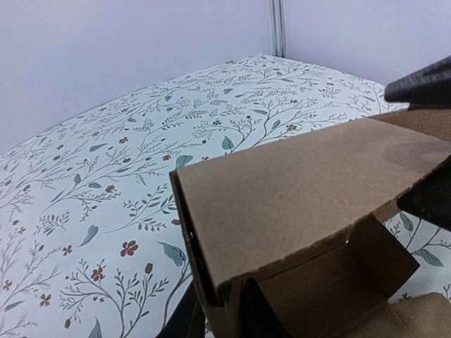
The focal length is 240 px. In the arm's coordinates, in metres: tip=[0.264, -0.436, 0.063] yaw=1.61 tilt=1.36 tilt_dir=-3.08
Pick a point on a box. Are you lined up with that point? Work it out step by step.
Box: pixel (287, 213)
Where the gripper would land, going straight down: (224, 289)
Error right in the image ≈ 0.021 m
Error up in the image ≈ -0.003 m
Image right, in the arm's axes = (cos(yaw), sin(yaw)) = (cos(1.61), sin(1.61)) = (-0.039, 0.999)
Image up, in the arm's axes = (-sin(yaw), cos(yaw)) = (-0.999, -0.039)
Move = error right · image right + error up · image up = 0.021 · (-0.039, 0.999) + (-0.003) · (-0.999, -0.039) = (0.002, 0.021) m
New position = tip + move = (0.264, -0.436) + (0.002, 0.021) = (0.266, -0.415) m
Length of the move = √(0.002² + 0.021²) = 0.021 m
Lined up (within 0.02 m)? 0.021 ≥ 0.02, so no
